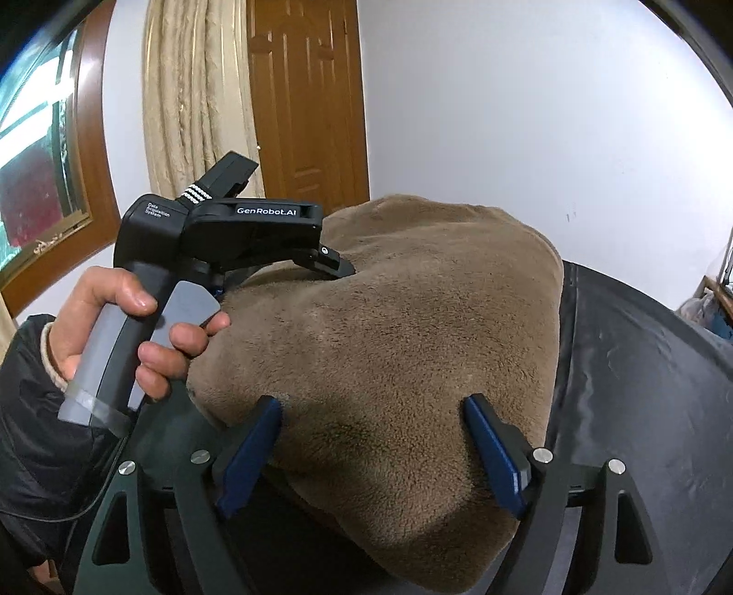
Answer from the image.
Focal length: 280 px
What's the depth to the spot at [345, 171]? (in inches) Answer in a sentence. Seen from the camera, the spot at [345, 171] lies at a depth of 59.1 inches.
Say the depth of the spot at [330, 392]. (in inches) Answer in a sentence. The distance from the camera to the spot at [330, 392] is 4.3 inches.
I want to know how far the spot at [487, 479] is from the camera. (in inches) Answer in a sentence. From where the picture was taken, the spot at [487, 479] is about 3.2 inches away.
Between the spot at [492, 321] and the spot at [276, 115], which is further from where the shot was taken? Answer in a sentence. Between the spot at [492, 321] and the spot at [276, 115], the one that lies farther from the camera is the spot at [276, 115].
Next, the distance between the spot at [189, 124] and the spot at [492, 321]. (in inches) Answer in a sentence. The straight-line distance between the spot at [189, 124] and the spot at [492, 321] is 37.2 inches.
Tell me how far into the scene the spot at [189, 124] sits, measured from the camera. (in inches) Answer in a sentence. Judging by eye, the spot at [189, 124] is 22.0 inches from the camera.
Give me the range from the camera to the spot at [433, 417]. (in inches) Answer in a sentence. From the lens, the spot at [433, 417] is about 3.9 inches away.
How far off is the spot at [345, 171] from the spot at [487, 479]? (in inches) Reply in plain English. Straight-line distance, the spot at [487, 479] to the spot at [345, 171]: 67.3 inches.
